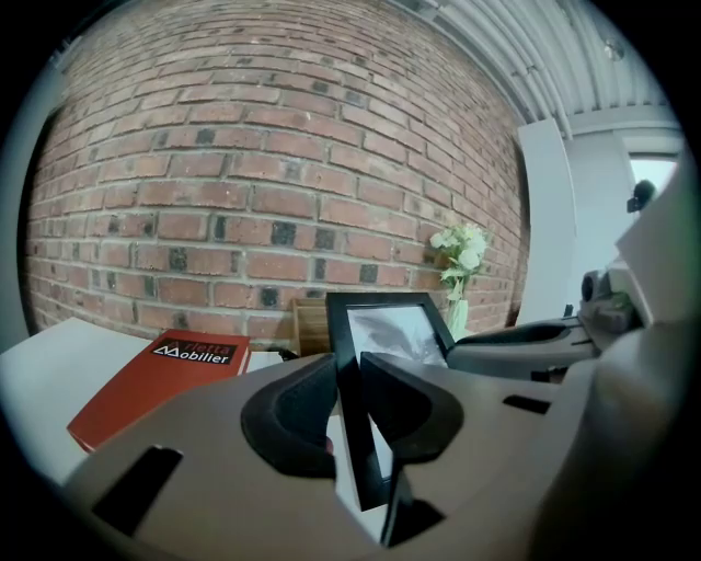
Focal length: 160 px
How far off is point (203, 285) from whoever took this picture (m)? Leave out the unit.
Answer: 0.234
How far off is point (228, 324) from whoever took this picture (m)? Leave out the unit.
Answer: 0.258
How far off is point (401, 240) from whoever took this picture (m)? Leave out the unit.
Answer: 0.360
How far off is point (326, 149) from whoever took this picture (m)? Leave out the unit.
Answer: 0.272
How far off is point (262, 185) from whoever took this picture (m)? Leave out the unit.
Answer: 0.246
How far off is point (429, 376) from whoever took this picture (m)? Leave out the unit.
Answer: 0.062
